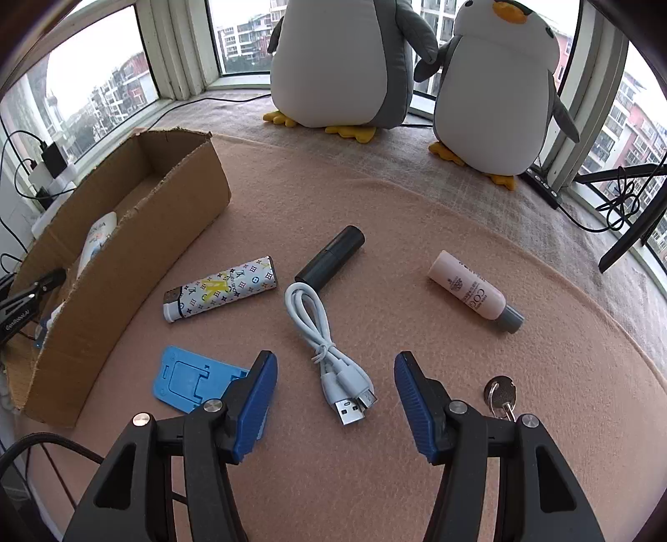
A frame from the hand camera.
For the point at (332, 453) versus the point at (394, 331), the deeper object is the point at (394, 331).
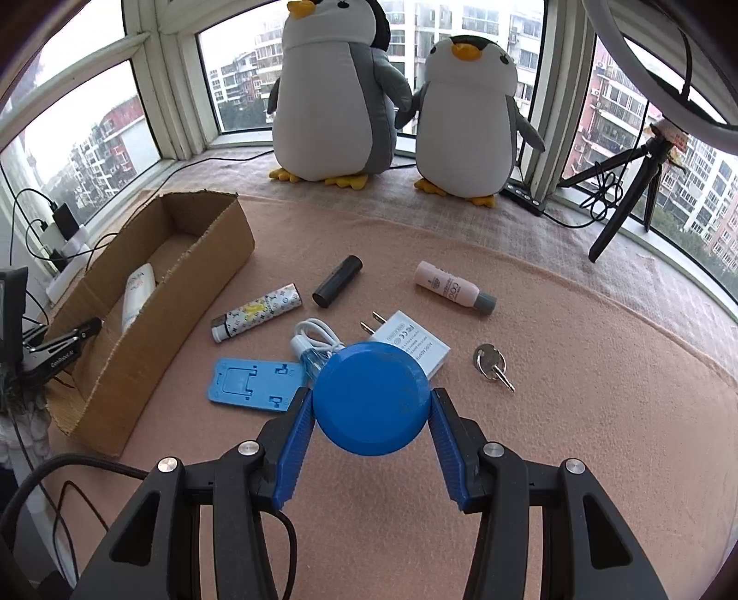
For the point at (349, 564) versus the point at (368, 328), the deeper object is the point at (368, 328).
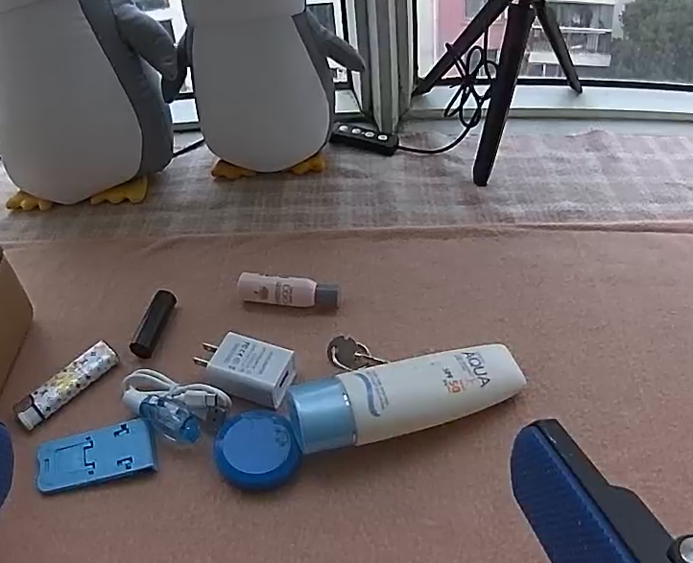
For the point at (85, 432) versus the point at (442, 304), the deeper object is the point at (442, 304).
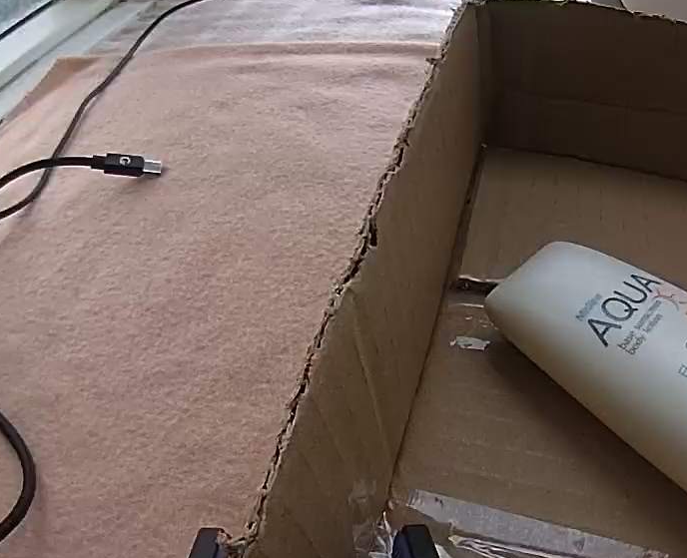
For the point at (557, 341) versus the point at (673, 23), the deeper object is the point at (673, 23).
